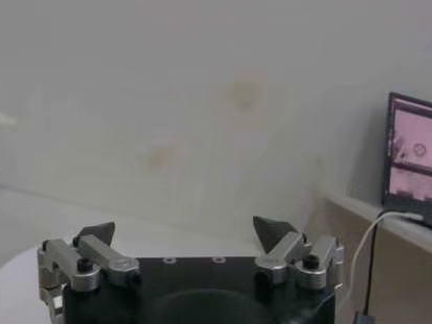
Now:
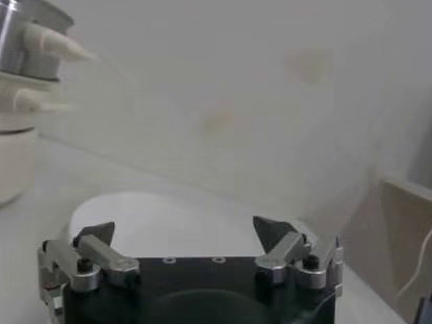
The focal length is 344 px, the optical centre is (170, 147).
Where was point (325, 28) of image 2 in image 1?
[255, 61]
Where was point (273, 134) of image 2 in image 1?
[217, 163]
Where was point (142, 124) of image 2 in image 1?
[91, 163]
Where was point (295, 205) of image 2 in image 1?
[245, 227]
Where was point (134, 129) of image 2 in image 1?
[84, 169]
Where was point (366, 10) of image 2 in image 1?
[291, 42]
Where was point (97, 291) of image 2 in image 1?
on the gripper
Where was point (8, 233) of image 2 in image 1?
out of view
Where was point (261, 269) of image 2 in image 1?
on the gripper
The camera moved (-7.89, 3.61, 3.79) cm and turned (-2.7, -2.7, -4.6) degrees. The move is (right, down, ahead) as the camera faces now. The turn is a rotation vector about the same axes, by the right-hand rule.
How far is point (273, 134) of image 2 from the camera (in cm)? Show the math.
Match in image 1: (217, 163)
Lens distortion: small
With the camera's turn undone = (217, 163) rotated by (2.7, 2.7, 4.6) degrees = (233, 151)
Parallax in x = 233 - 273 = -40 px
Pixels from centre = 233 - 170 = 63 px
Depth = (focal length × move right - pixels from centre × move ahead) / parallax = (344 × (-7.89) - 63 × 3.79) / (-40) = (-2714.16 - 238.77) / (-40) = -2952.93 / (-40) = 73.8 cm
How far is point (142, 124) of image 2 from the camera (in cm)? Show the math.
Match in image 1: (91, 163)
Lens distortion: small
With the camera's turn undone = (91, 163) rotated by (2.7, 2.7, 4.6) degrees = (108, 141)
Parallax in x = 108 - 142 = -34 px
Pixels from centre = 108 - 170 = -62 px
Depth = (focal length × move right - pixels from centre × move ahead) / parallax = (344 × (-7.89) - (-62) × 3.79) / (-34) = (-2714.16 - (-234.98)) / (-34) = -2479.18 / (-34) = 72.9 cm
